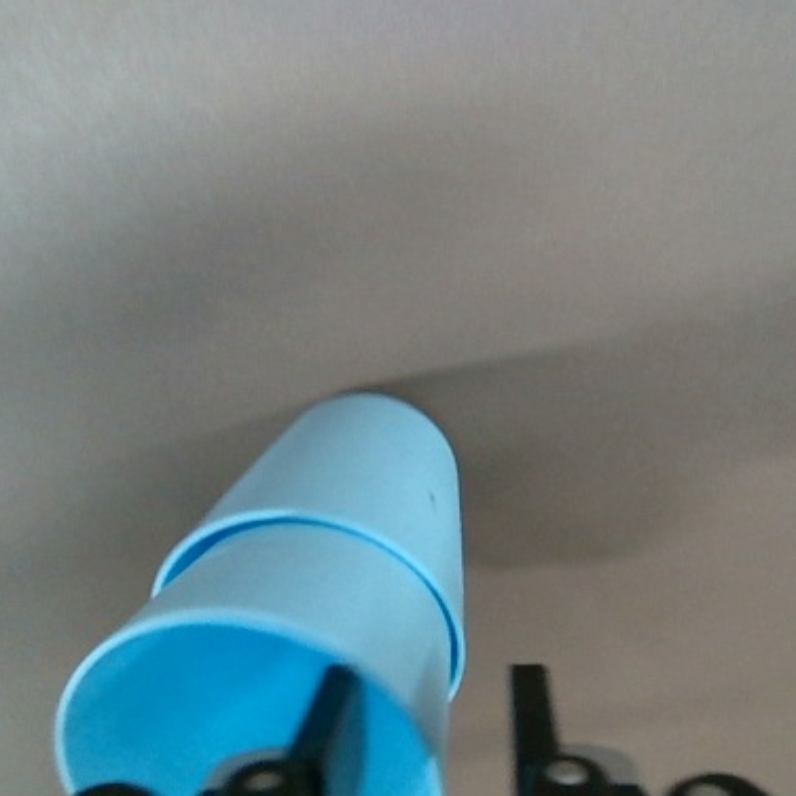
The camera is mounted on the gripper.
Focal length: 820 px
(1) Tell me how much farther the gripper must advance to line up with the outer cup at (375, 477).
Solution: Approx. 4.0 centimeters
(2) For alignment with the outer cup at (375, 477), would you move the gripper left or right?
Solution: Left
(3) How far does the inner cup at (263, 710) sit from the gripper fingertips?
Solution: Approx. 5.4 centimeters
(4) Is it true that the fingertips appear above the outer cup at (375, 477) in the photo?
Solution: No
